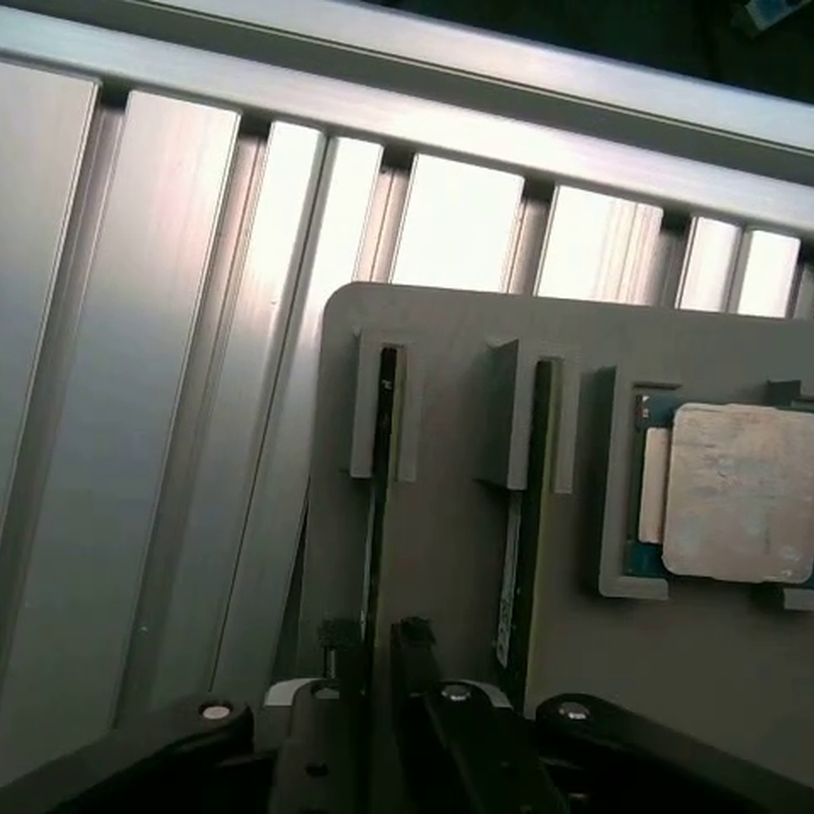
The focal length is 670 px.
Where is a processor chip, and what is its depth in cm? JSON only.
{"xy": [747, 490], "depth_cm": 16.2}
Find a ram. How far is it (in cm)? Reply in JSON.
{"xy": [375, 528], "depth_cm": 15.9}
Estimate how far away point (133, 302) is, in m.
0.18
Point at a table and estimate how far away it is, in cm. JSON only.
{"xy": [48, 423], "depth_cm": 18.3}
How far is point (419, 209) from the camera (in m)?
0.18
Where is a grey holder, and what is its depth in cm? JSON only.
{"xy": [455, 596], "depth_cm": 17.4}
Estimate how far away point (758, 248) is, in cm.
18.5
